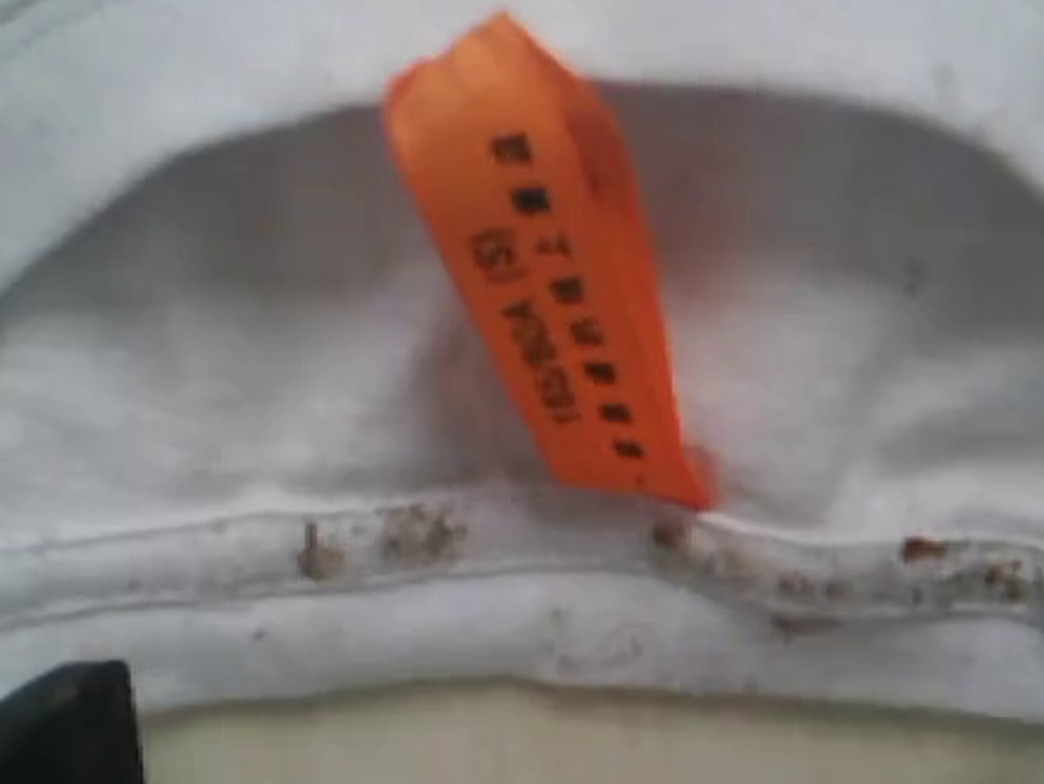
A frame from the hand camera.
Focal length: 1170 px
Question: Which one is deeper in the image, the orange tag or the collar?
Answer: Farther: the collar

Question: gripper aperture needed for the orange tag?
Answer: It measures about 18 millimetres.

Question: If you measured straight from the orange tag @ (x=556, y=275) to the collar @ (x=556, y=582) with a ruler, what would you get?
Answer: ~40 millimetres

